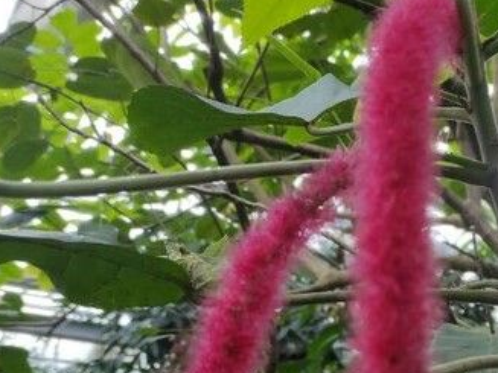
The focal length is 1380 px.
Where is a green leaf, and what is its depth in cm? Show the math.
Pixel: (210, 116)
Endpoints: (131, 122), (357, 95)
Span in pixels = sqrt((357 - 131)**2 + (122 - 95)**2) = 228 px
Real span ~ 14.4 cm
Distance from the camera = focal length * real span / span in pixels = 1380 * 14.4 / 228 = 87.2 cm
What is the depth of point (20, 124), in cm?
173.8
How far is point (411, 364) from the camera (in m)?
0.570
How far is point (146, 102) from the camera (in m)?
0.870
